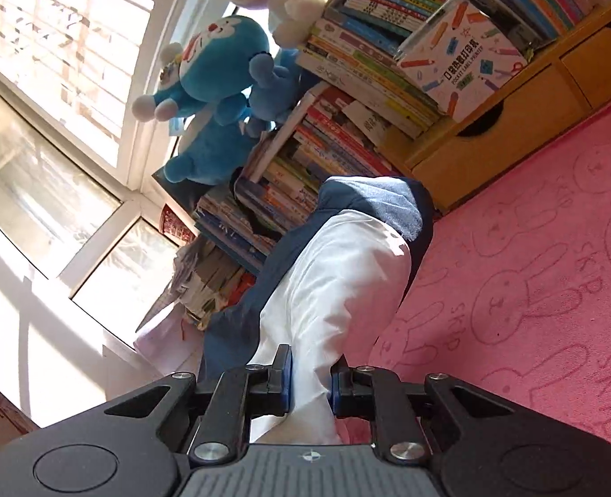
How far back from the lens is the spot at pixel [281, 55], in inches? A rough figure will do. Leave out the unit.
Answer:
17
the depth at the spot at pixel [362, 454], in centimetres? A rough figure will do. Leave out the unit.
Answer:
5
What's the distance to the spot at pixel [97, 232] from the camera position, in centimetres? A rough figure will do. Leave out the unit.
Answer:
88
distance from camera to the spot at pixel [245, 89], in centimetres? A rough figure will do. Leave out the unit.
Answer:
47
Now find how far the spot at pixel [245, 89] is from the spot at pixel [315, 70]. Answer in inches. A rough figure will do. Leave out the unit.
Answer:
5
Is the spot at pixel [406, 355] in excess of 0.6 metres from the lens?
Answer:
no
